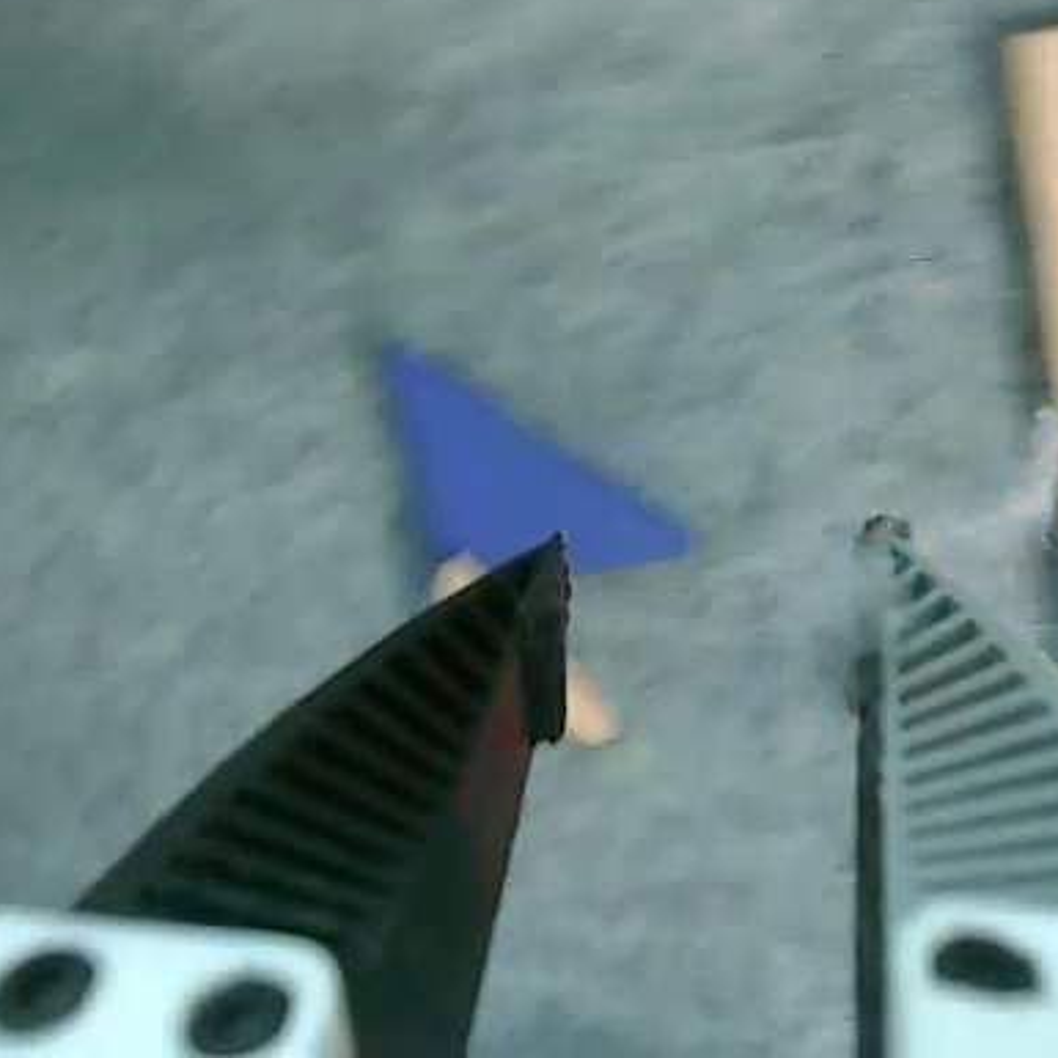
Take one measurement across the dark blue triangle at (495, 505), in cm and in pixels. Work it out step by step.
Actual span ≈ 2.7 cm
Opposite edges: (463, 553), (544, 435)
Apparent span = √((544 − 463)² + (553 − 435)²) = 143 px
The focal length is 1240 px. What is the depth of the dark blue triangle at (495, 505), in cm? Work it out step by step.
Distance from the camera = focal length × actual span / apparent span = 1240 × 2.7 / 143 = 23.4 cm
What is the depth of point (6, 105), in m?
0.218
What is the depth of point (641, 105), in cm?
21.0
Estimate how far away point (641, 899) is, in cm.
24.7
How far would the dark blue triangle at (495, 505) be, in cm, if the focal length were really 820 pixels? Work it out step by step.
Distance from the camera = focal length × actual span / apparent span = 820 × 2.7 / 143 = 15.5 cm
